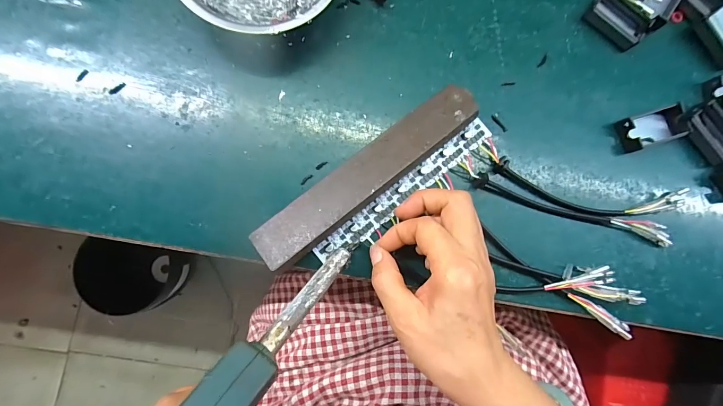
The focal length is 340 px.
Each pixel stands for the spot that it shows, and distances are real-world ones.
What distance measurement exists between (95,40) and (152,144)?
0.094m

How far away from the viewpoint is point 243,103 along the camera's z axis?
0.274 m

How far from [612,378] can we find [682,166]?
0.373 meters

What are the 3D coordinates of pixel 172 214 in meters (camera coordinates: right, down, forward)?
(-0.144, 0.009, 0.261)

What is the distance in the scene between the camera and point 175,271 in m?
0.803

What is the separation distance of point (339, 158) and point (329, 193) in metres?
0.038

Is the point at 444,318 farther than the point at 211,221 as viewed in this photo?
No

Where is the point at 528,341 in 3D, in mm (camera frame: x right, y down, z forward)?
(175, 145, 358)

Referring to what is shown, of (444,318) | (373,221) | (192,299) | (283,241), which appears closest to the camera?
(444,318)

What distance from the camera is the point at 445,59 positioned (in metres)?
0.295

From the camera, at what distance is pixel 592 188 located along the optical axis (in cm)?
29.3

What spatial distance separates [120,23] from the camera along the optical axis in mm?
271

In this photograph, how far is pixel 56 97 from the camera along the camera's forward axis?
25.9 centimetres

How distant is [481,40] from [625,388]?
0.554 m

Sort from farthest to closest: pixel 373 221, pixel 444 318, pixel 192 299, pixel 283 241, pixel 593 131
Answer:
pixel 192 299
pixel 593 131
pixel 373 221
pixel 283 241
pixel 444 318

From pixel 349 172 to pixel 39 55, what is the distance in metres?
0.253

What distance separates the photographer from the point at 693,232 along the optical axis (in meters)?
0.295

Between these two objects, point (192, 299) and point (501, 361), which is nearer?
point (501, 361)

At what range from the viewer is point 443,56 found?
0.295m

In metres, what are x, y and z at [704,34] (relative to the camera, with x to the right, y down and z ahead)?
(0.309, -0.152, 0.309)

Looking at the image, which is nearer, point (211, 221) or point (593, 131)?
point (211, 221)

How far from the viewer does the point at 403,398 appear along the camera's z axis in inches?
11.10

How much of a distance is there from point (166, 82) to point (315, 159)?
5.15 inches
